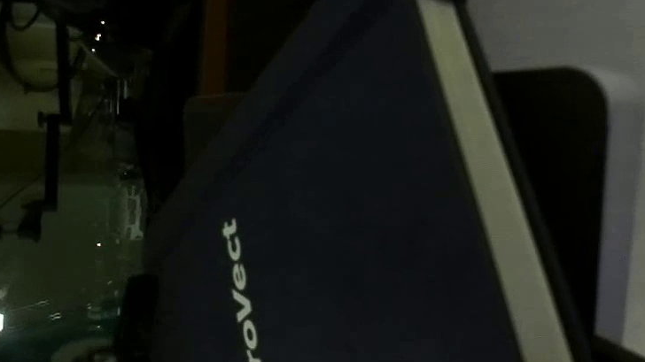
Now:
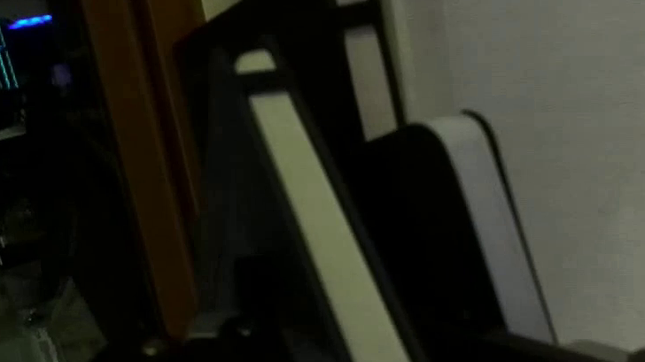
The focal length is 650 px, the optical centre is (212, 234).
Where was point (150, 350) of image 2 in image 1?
on the gripper
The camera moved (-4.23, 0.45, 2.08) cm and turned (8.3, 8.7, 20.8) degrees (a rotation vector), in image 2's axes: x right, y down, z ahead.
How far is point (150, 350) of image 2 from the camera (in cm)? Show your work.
Match in image 1: it moves with the camera, so can't triangulate
Depth ≈ 11.8 cm
